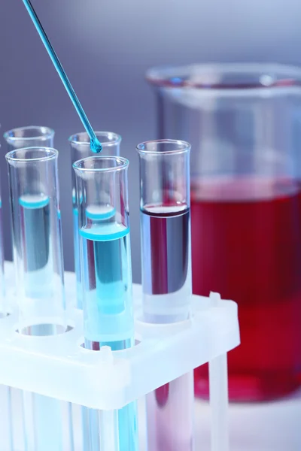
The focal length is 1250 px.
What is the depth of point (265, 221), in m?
0.472
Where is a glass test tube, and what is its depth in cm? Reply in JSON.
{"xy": [76, 155], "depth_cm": 42.9}
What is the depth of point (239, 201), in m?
0.473
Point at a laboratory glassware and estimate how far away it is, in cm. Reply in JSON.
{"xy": [166, 277], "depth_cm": 40.2}
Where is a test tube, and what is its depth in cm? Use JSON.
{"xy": [38, 273], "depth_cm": 40.9}
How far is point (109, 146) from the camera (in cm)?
42.4
